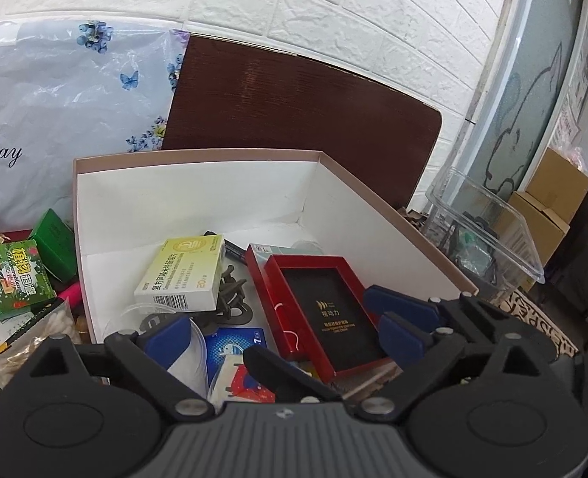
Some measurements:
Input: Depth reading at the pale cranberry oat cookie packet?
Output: There isn't a pale cranberry oat cookie packet in this view.
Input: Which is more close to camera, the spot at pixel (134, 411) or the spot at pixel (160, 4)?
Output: the spot at pixel (134, 411)
